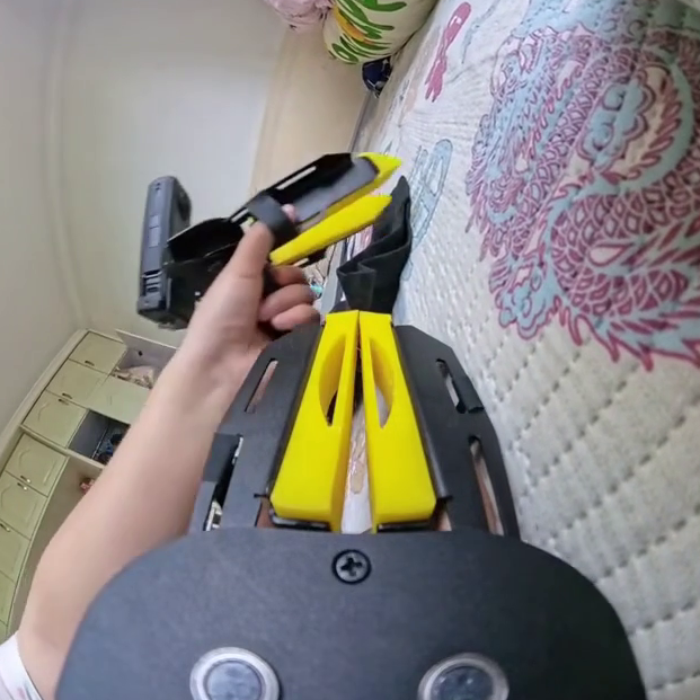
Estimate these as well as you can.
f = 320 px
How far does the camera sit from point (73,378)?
roughly 294.4 cm
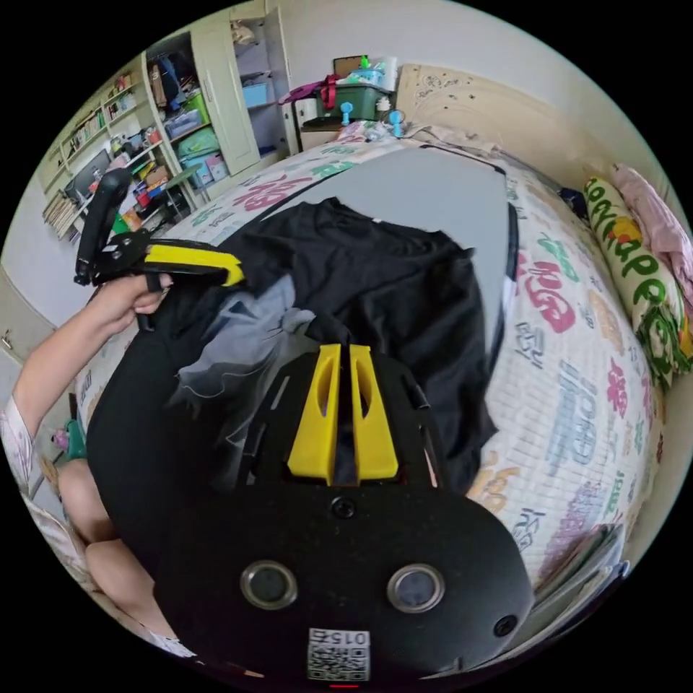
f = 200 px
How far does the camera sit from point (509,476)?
roughly 18.6 cm
